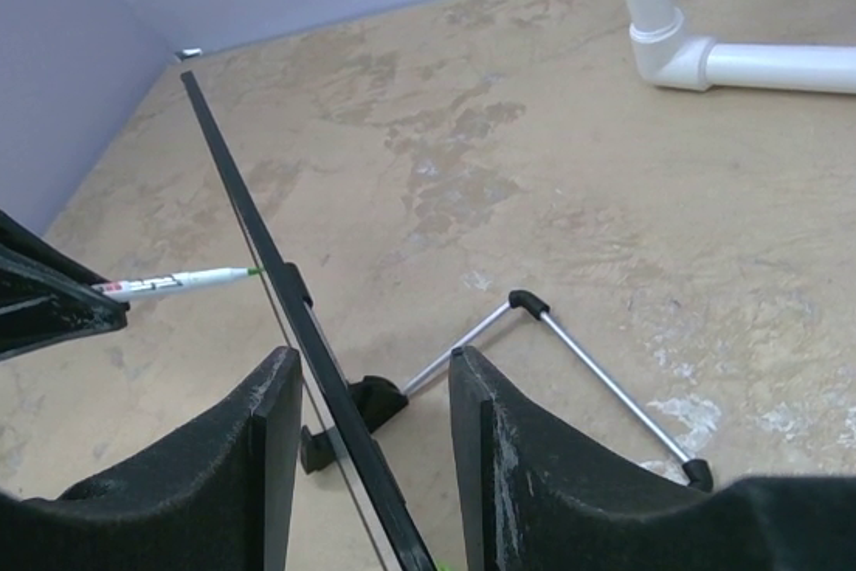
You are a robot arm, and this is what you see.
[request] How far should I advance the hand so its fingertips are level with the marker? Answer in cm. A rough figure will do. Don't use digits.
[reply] fifteen centimetres
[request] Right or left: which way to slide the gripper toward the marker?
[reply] left
